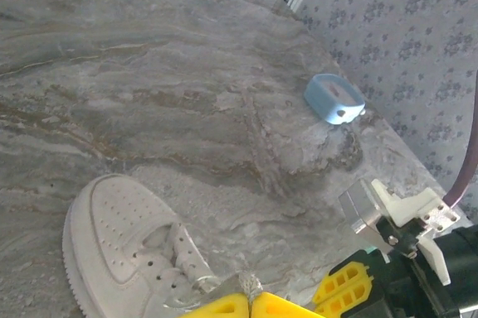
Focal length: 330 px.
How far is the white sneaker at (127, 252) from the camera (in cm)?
26.8
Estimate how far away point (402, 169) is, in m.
0.611
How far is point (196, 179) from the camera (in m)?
0.389
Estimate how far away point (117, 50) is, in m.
0.436
